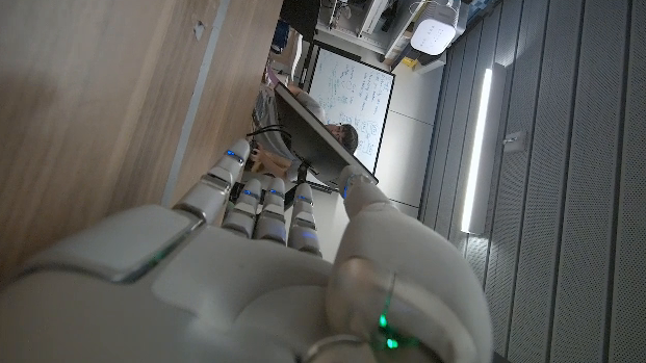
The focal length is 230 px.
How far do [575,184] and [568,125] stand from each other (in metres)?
0.33

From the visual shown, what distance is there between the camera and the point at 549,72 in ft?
4.87

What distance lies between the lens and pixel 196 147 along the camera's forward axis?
27.1cm

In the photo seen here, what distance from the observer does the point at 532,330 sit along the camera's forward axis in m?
1.23

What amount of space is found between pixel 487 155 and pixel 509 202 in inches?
14.24

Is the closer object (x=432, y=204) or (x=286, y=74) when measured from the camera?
(x=286, y=74)

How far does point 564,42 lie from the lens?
1446 millimetres

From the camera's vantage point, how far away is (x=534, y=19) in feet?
5.55

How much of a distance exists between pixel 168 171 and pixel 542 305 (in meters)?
1.74

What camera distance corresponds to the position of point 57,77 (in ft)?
0.35

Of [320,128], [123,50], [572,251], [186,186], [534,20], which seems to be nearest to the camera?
[123,50]

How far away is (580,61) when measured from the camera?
1328 mm

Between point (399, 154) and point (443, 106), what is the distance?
64.7cm

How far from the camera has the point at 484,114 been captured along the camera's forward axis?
5.751ft

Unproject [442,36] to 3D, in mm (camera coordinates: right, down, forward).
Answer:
(923, -1032, 1814)

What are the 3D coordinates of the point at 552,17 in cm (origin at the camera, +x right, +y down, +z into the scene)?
(151.1, -99.9, 156.0)

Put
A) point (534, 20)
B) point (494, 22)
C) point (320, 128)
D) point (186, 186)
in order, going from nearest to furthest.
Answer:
point (186, 186) → point (320, 128) → point (534, 20) → point (494, 22)

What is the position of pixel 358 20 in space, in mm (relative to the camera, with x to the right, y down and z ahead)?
(322, -1364, 2138)

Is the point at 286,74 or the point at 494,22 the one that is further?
the point at 494,22

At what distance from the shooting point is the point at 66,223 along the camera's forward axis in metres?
0.13

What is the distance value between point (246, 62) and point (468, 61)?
8.519 feet

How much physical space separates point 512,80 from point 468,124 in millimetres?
403
